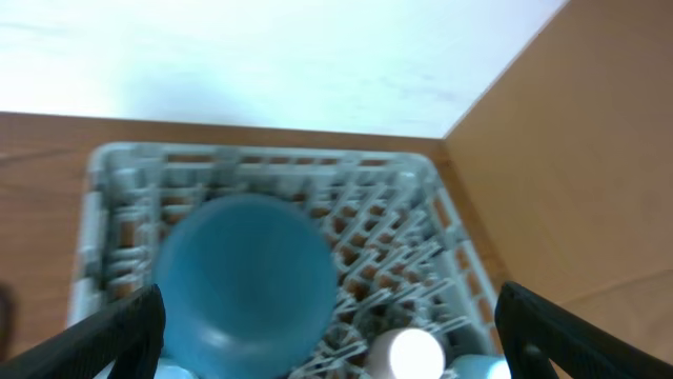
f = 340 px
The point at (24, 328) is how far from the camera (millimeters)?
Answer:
Approximately 352 millimeters.
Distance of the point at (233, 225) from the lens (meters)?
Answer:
Somewhere near 0.382 meters.
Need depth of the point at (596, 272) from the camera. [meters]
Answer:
Depth: 0.518 meters.
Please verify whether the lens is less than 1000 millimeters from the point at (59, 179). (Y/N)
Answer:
Y.
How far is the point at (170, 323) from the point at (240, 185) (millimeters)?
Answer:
Roughly 227 millimeters in a straight line.
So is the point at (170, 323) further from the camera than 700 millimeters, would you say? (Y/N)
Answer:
N.
